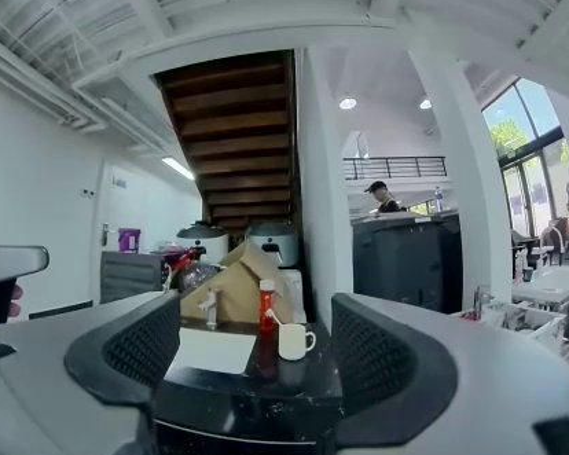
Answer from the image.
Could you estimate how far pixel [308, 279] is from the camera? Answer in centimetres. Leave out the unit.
243.3

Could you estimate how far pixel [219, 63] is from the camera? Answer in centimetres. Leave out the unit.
142.9

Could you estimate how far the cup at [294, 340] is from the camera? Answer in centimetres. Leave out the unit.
62.9

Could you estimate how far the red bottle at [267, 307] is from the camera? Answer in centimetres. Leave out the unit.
83.5

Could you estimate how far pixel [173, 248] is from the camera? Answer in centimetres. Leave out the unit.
133.2

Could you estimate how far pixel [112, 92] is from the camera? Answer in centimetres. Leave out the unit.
141.3

